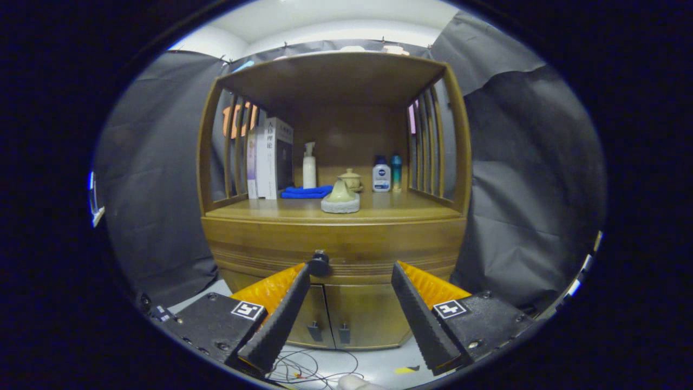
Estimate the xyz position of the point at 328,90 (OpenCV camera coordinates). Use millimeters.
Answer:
(-71, -380, 432)

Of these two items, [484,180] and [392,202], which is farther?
[484,180]

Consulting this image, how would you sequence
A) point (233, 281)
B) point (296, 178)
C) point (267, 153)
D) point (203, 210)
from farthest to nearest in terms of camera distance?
point (296, 178)
point (267, 153)
point (233, 281)
point (203, 210)

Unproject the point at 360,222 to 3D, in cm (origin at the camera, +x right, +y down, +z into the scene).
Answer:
(1.4, 4.5, 28.1)

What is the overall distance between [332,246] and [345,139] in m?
0.46

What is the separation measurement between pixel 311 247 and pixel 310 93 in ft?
1.66

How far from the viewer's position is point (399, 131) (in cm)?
59.1

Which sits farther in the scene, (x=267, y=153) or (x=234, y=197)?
(x=267, y=153)

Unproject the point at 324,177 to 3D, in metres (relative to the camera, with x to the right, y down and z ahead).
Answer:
(-0.100, -0.085, 0.626)

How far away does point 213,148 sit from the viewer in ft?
2.81

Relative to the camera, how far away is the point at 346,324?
0.34 m

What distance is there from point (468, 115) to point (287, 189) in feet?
3.56

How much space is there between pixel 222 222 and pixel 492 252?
0.99 meters

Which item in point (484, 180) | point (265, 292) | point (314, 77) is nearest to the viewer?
point (265, 292)

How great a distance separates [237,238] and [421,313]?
342 millimetres

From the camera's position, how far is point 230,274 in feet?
1.00

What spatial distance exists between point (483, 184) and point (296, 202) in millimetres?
887

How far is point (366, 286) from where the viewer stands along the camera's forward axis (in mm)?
302

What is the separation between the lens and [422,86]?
1.227 feet

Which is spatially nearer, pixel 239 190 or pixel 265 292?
pixel 265 292

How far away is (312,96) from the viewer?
466mm

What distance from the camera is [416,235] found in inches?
11.05

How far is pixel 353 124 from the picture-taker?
587mm
